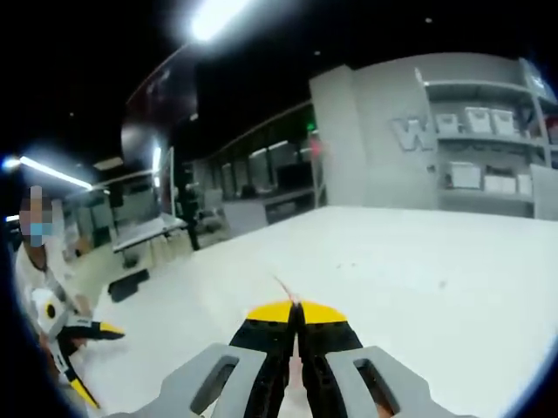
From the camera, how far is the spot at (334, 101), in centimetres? 289.9 centimetres
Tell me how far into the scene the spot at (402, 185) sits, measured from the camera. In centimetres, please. 270.5 centimetres
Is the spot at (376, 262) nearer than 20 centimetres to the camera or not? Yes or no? No
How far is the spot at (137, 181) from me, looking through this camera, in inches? 124.0 inches
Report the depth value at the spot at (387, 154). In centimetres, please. 275.1 centimetres
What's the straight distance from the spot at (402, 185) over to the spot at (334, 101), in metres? 1.984 metres
